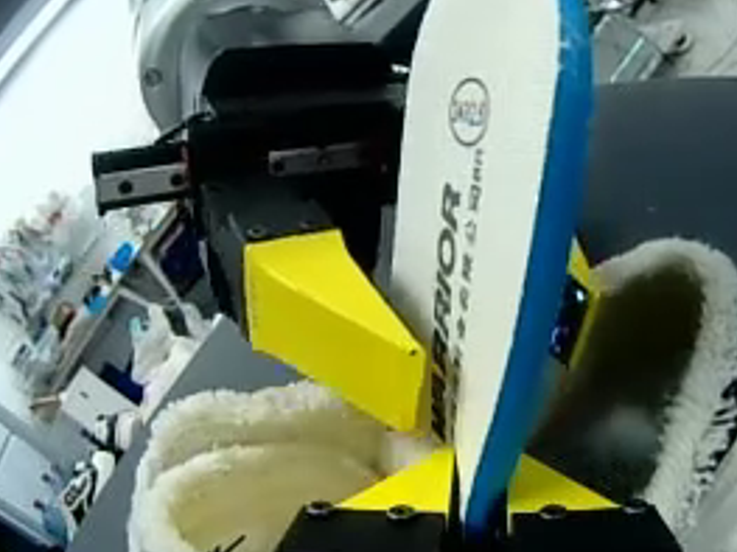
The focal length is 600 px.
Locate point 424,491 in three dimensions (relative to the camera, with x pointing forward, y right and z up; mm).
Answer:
(102, 9, -39)

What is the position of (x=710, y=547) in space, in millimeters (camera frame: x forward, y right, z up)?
(95, 65, -56)

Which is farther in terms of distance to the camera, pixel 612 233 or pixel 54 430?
pixel 54 430

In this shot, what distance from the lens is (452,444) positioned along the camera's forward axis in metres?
0.110

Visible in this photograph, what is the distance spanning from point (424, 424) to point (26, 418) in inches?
184.68

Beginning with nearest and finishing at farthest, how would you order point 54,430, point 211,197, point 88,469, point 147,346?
point 211,197 < point 88,469 < point 147,346 < point 54,430

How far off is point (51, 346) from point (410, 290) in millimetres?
4838

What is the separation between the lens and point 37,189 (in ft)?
13.824

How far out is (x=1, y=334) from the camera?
4.237 meters

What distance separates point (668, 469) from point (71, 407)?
3.845 meters

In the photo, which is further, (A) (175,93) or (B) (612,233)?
(A) (175,93)

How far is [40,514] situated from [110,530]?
3.552m

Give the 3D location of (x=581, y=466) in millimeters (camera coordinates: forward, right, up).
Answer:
(125, 47, -45)

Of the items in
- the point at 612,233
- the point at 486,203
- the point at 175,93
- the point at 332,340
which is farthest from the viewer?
the point at 175,93

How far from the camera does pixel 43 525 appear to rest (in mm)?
3085

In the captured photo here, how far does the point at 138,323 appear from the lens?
150.6 centimetres

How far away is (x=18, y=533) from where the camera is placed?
2950 millimetres

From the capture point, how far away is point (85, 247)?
14.503 ft

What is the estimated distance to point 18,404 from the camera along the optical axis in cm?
392.6

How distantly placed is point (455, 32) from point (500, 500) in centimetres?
8.8

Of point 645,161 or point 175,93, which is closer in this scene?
point 645,161

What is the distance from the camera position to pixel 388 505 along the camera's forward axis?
0.099 metres

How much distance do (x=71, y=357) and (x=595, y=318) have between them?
183.88 inches
